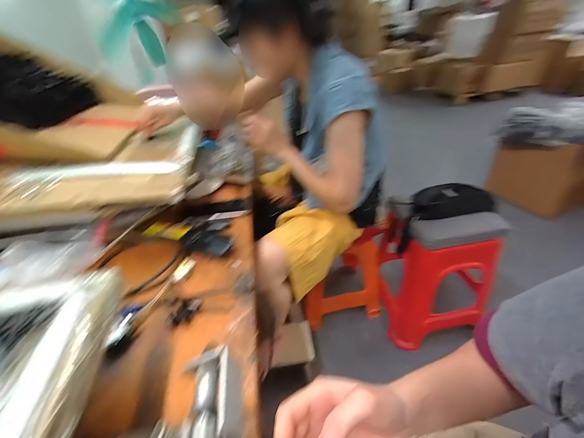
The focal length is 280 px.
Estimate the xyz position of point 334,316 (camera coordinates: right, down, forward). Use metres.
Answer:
(0.175, 0.401, 1.150)

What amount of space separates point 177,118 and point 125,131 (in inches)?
5.56

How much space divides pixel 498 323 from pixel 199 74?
1.496 m

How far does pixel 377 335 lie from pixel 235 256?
2.833ft

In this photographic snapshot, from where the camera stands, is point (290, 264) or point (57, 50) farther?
point (57, 50)

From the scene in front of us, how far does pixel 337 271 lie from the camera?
1440mm

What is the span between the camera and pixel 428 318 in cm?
103.5

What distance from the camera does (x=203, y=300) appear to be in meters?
0.449

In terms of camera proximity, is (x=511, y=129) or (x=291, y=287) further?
(x=511, y=129)

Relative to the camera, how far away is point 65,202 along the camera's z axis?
0.500 m

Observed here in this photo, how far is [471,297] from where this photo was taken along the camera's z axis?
3.888 feet

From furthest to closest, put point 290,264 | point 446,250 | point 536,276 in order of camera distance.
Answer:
1. point 536,276
2. point 446,250
3. point 290,264

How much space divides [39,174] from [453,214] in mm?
1104

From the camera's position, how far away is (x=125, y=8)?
120.7cm

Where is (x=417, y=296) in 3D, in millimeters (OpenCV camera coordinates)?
(458, 282, 1025)

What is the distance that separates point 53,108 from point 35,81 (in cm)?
6.9

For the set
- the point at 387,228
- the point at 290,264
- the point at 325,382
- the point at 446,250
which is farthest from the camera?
the point at 387,228

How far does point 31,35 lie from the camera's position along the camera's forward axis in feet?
5.033

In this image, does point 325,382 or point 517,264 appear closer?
point 325,382

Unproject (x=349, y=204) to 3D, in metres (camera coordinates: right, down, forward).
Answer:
(0.165, -0.040, 0.805)

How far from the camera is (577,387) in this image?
19.6 cm

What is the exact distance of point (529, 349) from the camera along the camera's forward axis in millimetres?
255

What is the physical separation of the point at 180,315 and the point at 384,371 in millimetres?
880
